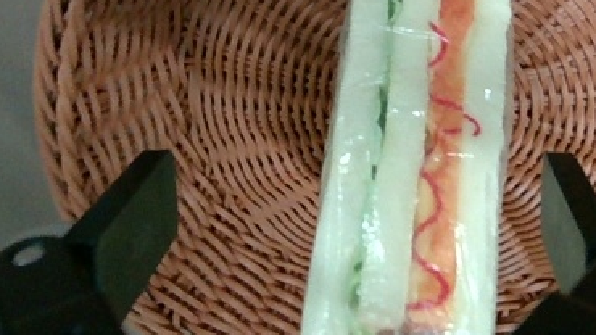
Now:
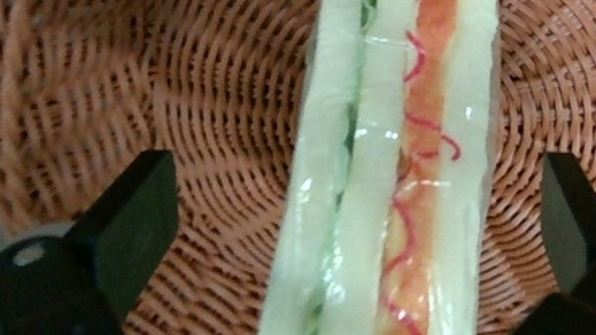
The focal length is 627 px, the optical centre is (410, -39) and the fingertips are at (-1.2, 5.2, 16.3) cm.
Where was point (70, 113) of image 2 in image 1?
[116, 101]
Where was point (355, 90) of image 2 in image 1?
[385, 75]
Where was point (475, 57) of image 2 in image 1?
[492, 44]
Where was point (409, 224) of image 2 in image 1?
[438, 191]
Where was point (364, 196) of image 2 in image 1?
[397, 167]
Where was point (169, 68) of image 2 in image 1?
[204, 59]
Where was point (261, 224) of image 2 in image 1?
[288, 204]
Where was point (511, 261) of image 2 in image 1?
[521, 236]
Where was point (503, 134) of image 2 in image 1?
[513, 117]
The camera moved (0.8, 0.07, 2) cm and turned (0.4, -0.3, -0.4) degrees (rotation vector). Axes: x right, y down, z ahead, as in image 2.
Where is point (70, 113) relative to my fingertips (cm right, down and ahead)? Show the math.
In image 1: (116, 101)
Lens distortion: small
Corrected for the turn = (116, 101) rotated by (-0.4, 0.3, 0.4) degrees = (119, 103)
Disparity in x = 119 - 70 = 49 px
Pixels from centre = 119 - 410 = -291 px
Depth = (focal length * move right - pixels from centre * move ahead) / disparity = (627 * 0.8 - (-291) * 2) / 49 = (501.6 - (-582)) / 49 = 1083.6 / 49 = 22.1 cm
Right of the camera ~ -12.2 cm
Down from the camera ~ 5.4 cm
From the fingertips = (right, down, depth) - fingertips = (-12.2, 5.4, 22.1) - (-1.2, 5.2, 16.3) = (-11.0, 0.2, 5.8) cm
Between the fingers? no
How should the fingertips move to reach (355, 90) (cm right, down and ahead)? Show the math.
In image 1: (385, 75)
Lens distortion: small
Corrected for the turn = (385, 75) rotated by (-0.4, 0.3, 0.4) degrees = (387, 79)
Disparity in x = 387 - 355 = 32 px
Pixels from centre = 387 - 410 = -23 px
Depth = (focal length * move right - pixels from centre * move ahead) / disparity = (627 * 0.8 - (-23) * 2) / 32 = (501.6 - (-46)) / 32 = 547.6 / 32 = 17.1 cm
Right of the camera = (x - centre x) * depth / focal length = (355 - 410) * 17.1 / 627 = -1.5 cm
Down from the camera = (y - centre y) * depth / focal length = (90 - (-39)) * 17.1 / 627 = 3.5 cm
From the fingertips = (right, down, depth) - fingertips = (-1.5, 3.5, 17.1) - (-1.2, 5.2, 16.3) = (-0.3, -1.7, 0.8) cm
Between the fingers? maybe
